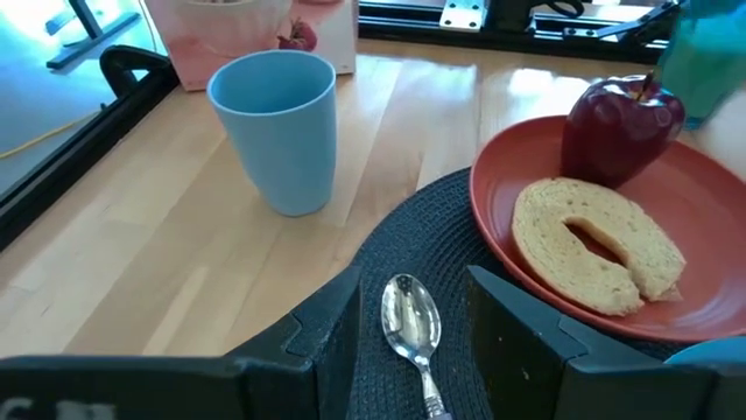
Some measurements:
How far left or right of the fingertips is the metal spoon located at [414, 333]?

From here, 1.1 centimeters right.

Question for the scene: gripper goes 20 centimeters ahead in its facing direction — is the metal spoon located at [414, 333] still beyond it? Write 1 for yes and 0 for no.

0

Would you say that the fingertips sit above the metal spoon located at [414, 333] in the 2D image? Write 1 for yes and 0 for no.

1.

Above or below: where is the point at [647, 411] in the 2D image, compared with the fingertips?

The point at [647, 411] appears below the fingertips in the 2D image.

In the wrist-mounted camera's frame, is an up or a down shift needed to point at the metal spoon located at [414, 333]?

Head down to aim at the metal spoon located at [414, 333].

